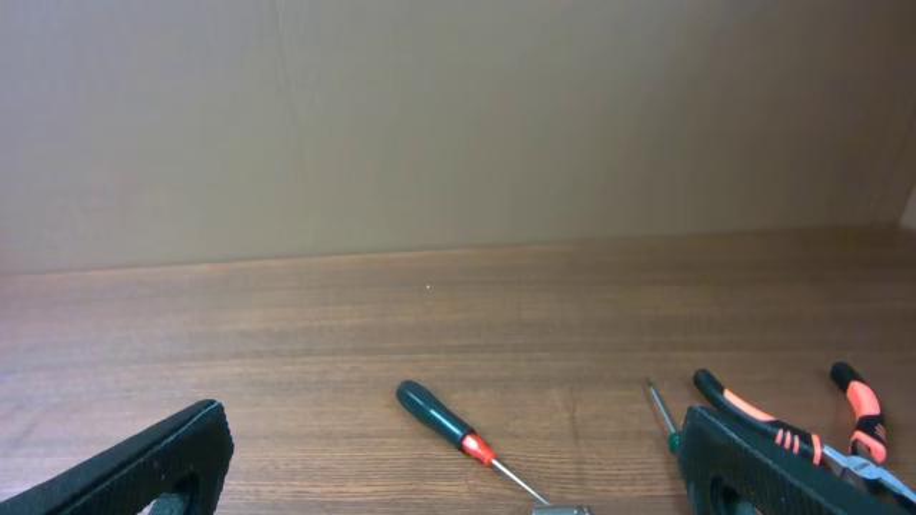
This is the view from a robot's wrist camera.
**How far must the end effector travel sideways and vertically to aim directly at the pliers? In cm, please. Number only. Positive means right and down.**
(+23.8, +15.8)

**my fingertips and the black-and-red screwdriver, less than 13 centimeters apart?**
no

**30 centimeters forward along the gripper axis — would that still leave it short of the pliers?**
no

